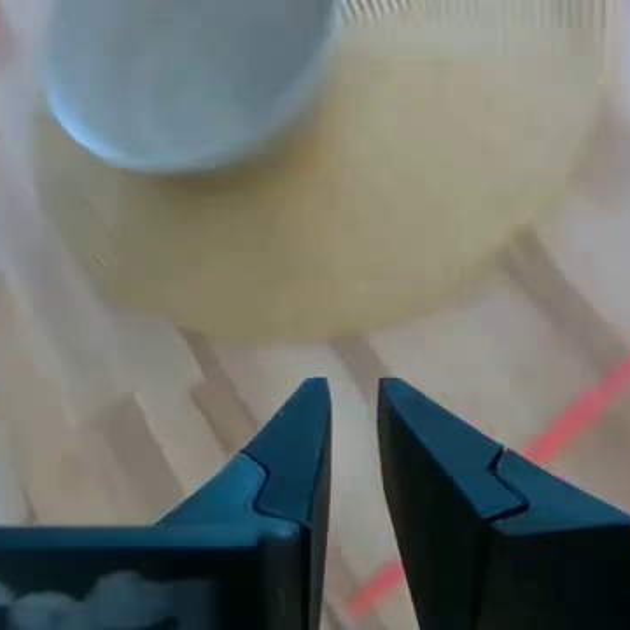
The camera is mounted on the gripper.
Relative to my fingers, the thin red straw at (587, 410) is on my right.
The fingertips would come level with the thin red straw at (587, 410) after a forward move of 14cm.
